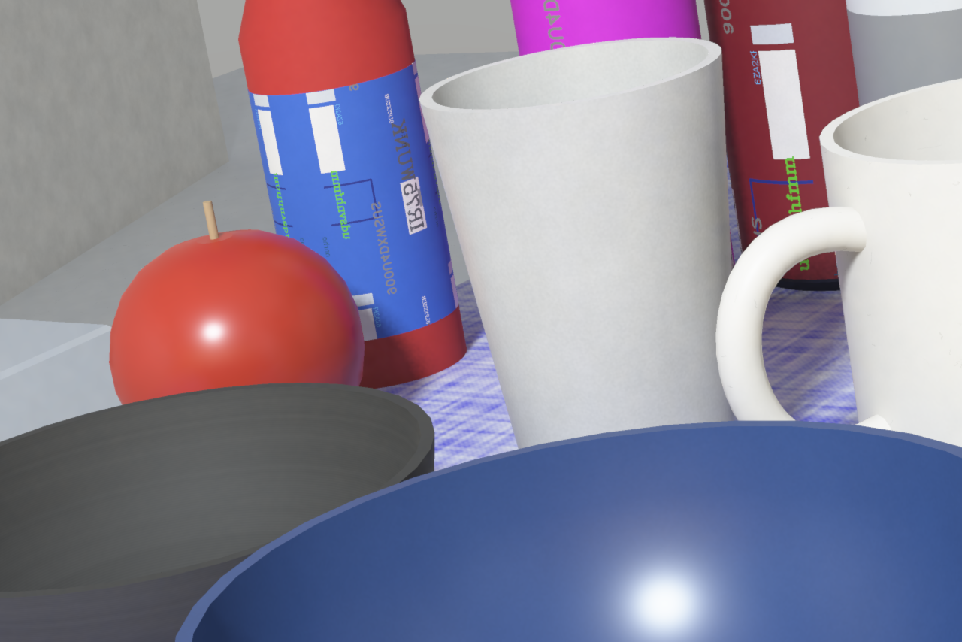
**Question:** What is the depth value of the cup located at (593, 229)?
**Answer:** 58.2 centimeters.

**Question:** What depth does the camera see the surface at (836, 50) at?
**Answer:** 75.6 centimeters.

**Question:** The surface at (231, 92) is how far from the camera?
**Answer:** 659.6 centimeters.

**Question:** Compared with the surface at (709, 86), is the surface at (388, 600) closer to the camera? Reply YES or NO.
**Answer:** YES.

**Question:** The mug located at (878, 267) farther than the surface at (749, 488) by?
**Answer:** 7.5 centimeters.

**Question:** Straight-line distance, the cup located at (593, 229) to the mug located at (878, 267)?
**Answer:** 6.3 centimeters.

